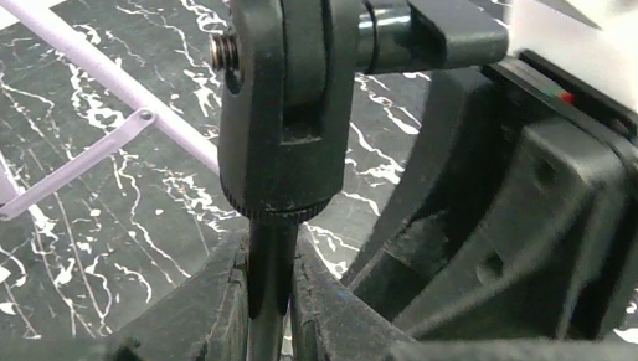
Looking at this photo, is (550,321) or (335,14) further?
(550,321)

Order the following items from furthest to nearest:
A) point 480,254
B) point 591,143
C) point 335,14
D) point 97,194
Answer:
point 97,194
point 480,254
point 591,143
point 335,14

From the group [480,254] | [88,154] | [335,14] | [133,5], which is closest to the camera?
[335,14]

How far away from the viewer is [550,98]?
0.155m

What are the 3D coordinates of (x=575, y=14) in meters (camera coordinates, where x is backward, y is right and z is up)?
(-0.143, 0.066, 0.043)

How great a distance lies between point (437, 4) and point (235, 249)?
0.228 ft

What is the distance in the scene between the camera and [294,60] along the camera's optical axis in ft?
0.261

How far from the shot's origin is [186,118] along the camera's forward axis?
1.537 ft

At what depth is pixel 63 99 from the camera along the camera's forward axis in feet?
1.532

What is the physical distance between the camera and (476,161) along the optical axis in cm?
18.4

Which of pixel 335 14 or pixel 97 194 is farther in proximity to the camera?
pixel 97 194

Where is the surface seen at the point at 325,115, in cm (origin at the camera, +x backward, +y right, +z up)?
(-8.6, 0.1, 1.0)

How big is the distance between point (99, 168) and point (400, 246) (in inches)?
12.35

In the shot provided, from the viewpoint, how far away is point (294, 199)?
0.310 ft

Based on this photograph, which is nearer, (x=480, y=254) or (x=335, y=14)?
(x=335, y=14)

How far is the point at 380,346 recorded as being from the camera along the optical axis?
0.075 metres

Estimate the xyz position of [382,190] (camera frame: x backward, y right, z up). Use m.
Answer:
(-0.442, 0.051, -0.008)

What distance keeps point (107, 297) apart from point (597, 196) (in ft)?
1.051

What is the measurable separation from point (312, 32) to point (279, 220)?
1.37 inches

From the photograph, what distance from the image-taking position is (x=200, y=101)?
0.483 metres

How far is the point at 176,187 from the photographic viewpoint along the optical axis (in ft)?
1.386

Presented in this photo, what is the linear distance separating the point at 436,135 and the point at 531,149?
41 mm

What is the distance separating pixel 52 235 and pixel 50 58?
0.204 m
